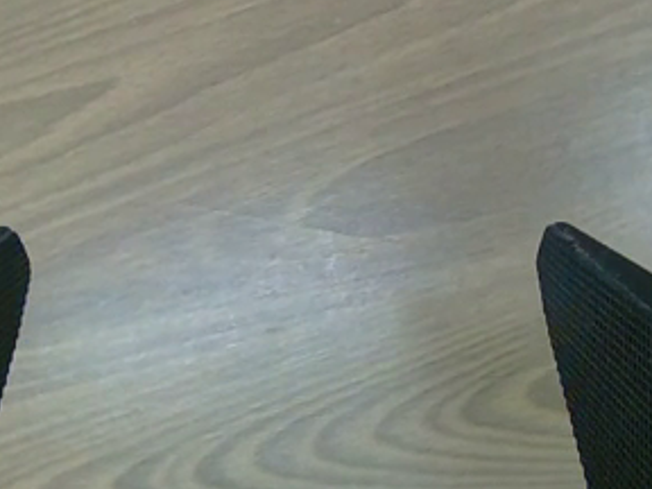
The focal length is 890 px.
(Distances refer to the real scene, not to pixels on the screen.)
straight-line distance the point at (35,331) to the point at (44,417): 0.029 m
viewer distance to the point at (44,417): 0.309 m
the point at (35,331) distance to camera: 0.312 m
